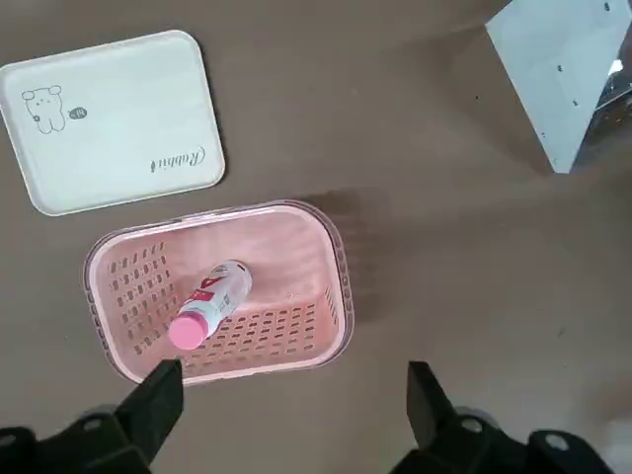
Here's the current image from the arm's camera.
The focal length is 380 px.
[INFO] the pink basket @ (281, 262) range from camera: 59.9 cm
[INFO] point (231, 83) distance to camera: 55.0 cm
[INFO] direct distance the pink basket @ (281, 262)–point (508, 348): 39.4 cm
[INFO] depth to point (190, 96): 55.1 cm
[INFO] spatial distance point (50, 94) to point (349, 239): 49.0 cm
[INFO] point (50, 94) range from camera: 55.7 cm
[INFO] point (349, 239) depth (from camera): 59.2 cm
